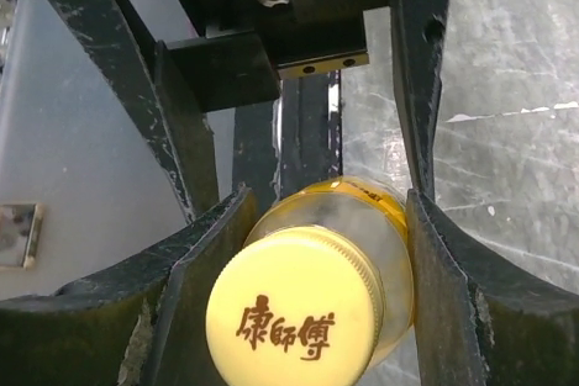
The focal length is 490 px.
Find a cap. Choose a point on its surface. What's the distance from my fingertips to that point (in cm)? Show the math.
Where the fingertips would meet: at (329, 200), depth ≈ 14.9 cm
Cap: at (295, 306), depth ≈ 8.2 cm
Ahead = object depth - fingertip depth = 8.2 - 14.9 = -6.7 cm
Right of the fingertips ≈ -0.3 cm
Down from the fingertips ≈ 0.9 cm
Total distance = √(ahead² + right² + down²) = √((-6.7)² + (-0.3)² + 0.9²) = 6.8 cm
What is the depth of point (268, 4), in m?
0.202
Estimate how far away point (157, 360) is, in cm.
7.3
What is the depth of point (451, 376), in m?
0.079
